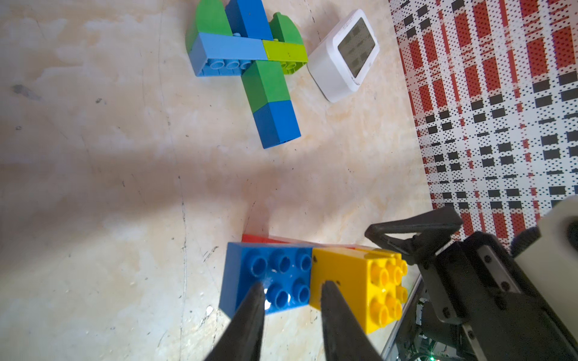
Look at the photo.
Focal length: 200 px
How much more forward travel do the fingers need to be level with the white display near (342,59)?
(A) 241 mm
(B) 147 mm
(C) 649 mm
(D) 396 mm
(A)
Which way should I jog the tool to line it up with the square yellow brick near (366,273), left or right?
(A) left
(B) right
(B)
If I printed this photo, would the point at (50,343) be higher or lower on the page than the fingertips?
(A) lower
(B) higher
(A)
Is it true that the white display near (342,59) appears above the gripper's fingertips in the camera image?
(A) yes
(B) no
(A)
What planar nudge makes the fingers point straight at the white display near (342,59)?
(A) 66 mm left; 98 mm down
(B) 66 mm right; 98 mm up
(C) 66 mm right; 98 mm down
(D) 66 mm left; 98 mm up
(B)
